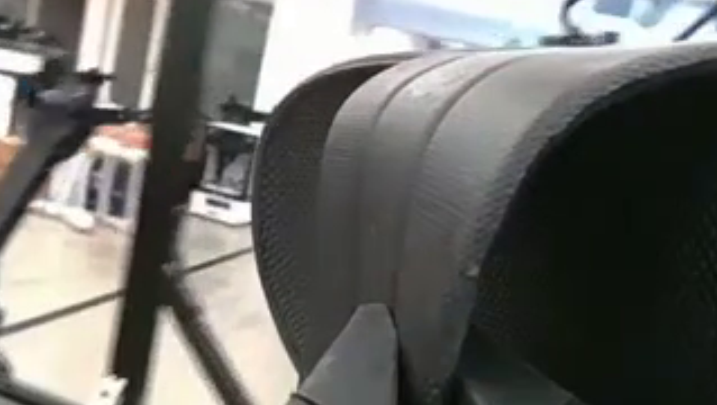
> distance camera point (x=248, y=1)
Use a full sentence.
Measured from the camera, point (x=248, y=1) is 4.840 m away.
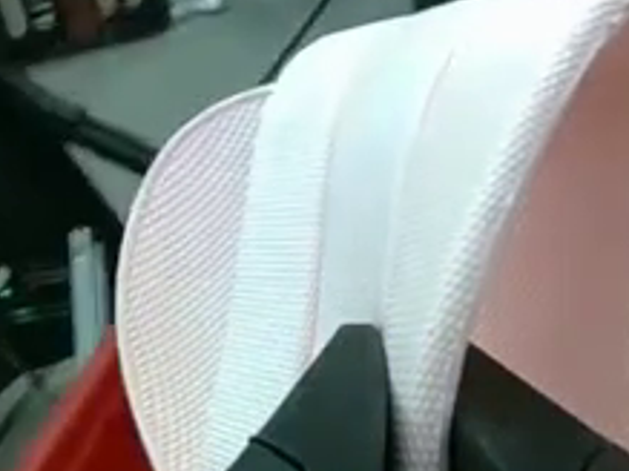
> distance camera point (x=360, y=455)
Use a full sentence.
Measured from the camera, point (x=360, y=455) is 0.072 m away.
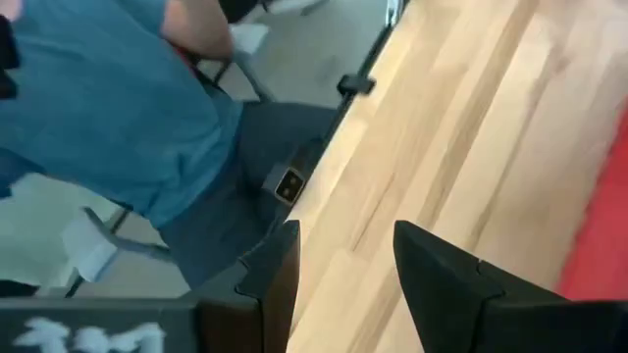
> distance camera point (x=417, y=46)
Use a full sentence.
Measured from the camera, point (x=417, y=46) is 0.473 m away.
